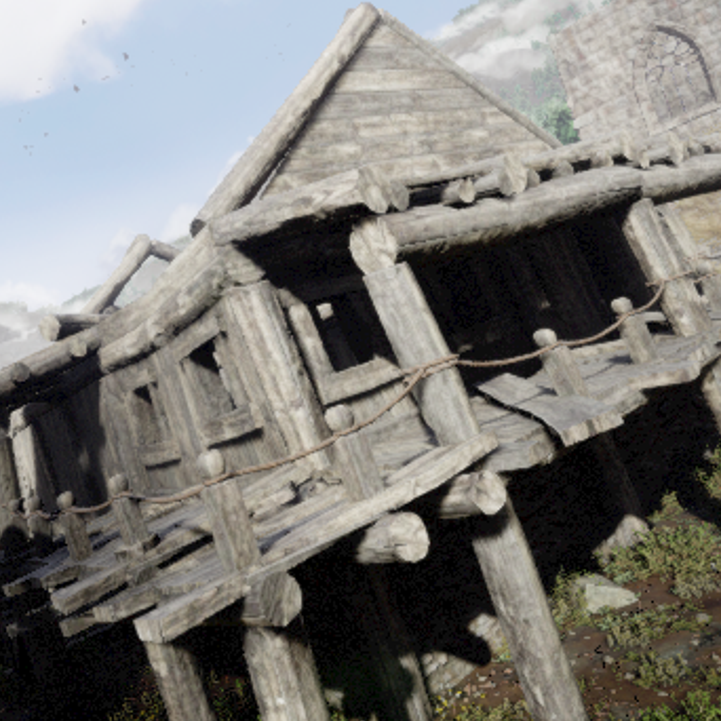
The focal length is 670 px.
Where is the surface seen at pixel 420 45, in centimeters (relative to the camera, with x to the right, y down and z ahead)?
(87, -505, 1134)

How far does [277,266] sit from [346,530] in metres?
4.25

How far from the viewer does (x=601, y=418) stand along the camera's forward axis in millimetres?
5857

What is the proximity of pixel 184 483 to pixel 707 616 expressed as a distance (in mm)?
6650

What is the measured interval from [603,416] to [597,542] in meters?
5.06

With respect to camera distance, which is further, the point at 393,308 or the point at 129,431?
the point at 129,431

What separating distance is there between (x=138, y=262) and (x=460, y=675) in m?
13.2

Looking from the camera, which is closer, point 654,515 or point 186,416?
point 186,416

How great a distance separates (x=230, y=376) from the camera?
8.03m

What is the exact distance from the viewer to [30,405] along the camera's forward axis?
1431cm

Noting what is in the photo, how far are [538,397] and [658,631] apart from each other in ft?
9.95

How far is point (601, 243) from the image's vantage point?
44.2 ft

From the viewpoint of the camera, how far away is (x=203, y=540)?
20.2ft

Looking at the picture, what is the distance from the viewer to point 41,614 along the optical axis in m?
6.57

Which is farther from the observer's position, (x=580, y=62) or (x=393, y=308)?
(x=580, y=62)

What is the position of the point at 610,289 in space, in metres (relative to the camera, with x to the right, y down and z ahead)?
(4.82, -1.37, 14.53)

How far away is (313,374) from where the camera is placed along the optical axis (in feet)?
26.3

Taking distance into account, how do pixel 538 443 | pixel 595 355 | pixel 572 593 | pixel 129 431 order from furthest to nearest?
1. pixel 129 431
2. pixel 595 355
3. pixel 572 593
4. pixel 538 443

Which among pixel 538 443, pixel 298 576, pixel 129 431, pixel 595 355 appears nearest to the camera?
pixel 538 443

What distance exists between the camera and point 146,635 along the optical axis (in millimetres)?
3867

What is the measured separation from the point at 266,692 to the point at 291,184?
21.7 ft

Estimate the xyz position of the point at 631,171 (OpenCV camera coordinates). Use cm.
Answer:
(323, -230, 906)

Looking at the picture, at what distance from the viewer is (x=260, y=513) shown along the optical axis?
663cm
